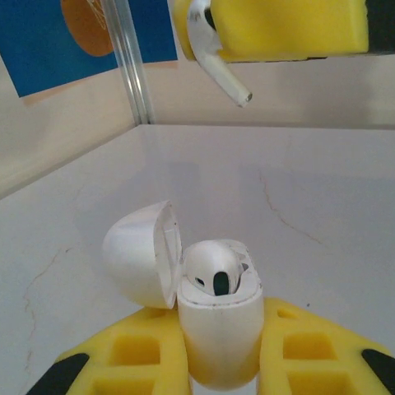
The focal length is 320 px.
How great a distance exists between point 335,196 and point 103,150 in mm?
456

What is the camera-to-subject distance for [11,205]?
0.500m

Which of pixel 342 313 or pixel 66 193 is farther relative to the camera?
pixel 66 193

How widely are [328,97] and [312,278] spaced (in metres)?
0.428

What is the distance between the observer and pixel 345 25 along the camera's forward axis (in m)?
0.077

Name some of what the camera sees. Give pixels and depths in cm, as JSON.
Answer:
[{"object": "case", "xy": [220, 341], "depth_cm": 6.7}]

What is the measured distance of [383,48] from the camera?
86mm

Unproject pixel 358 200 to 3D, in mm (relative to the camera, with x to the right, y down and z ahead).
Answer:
(181, 3, 352)

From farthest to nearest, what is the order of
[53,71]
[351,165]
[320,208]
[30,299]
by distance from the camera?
[53,71]
[351,165]
[320,208]
[30,299]

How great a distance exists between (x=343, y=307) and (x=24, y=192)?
0.498 m

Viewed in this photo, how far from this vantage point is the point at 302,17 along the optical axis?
7.7 centimetres

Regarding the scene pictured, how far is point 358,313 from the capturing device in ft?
0.751

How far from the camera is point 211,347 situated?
68mm

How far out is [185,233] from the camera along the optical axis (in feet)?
1.172

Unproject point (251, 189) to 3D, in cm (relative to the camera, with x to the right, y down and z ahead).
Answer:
(7.0, -1.1, 41.7)

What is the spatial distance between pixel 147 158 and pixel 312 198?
310mm

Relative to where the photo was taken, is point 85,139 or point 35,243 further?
point 85,139

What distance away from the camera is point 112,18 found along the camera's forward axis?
704 millimetres
